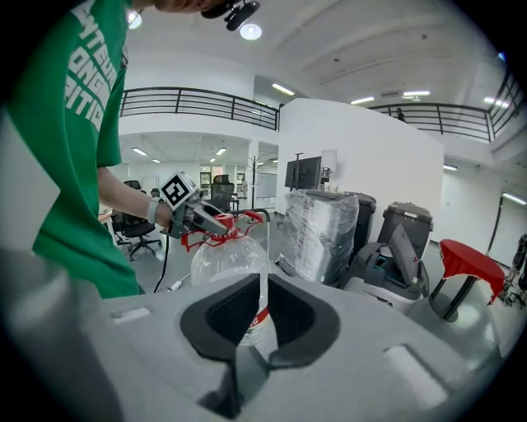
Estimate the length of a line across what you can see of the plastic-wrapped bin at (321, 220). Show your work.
Real size ≈ 67.7 cm
Edges: (284, 231), (353, 241)
Size in pixels = √((353 - 284)² + (241 - 231)²) = 70 px
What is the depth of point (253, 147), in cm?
327.7
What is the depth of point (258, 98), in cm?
402.2
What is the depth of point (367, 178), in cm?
171.7
